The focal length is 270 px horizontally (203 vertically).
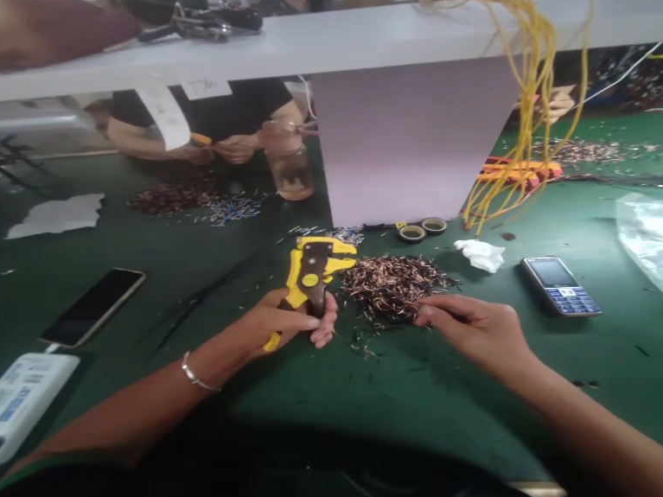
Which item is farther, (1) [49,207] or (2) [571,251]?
(1) [49,207]

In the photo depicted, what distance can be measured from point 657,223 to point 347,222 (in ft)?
1.719

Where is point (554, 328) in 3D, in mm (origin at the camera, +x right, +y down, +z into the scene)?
(308, 146, 368)

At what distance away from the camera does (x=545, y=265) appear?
419mm

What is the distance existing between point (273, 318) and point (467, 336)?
18.5 cm

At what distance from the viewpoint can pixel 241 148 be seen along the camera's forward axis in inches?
26.34

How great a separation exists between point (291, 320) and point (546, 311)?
14.28 inches

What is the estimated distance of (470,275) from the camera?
0.436 metres

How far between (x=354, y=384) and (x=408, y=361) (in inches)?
3.10

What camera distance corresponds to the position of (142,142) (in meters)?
0.775

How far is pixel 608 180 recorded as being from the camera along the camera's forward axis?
575 mm

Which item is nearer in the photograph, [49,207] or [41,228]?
[41,228]

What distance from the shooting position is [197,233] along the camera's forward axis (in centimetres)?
56.3

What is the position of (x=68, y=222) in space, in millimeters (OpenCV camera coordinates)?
(-591, -76, 624)

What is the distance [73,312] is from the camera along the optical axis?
0.451 m

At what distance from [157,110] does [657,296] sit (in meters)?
0.669

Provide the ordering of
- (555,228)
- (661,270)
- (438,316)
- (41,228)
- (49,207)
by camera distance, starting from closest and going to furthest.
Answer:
(438,316) → (661,270) → (555,228) → (41,228) → (49,207)

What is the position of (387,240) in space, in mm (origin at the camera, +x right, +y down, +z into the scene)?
(103, -19, 503)

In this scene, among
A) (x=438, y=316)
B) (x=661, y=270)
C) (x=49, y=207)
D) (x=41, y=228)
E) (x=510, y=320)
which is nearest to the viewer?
(x=510, y=320)

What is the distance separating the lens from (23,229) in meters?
0.609

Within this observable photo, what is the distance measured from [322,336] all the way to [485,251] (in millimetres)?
323

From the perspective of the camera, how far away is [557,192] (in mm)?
563

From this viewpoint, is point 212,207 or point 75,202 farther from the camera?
point 75,202
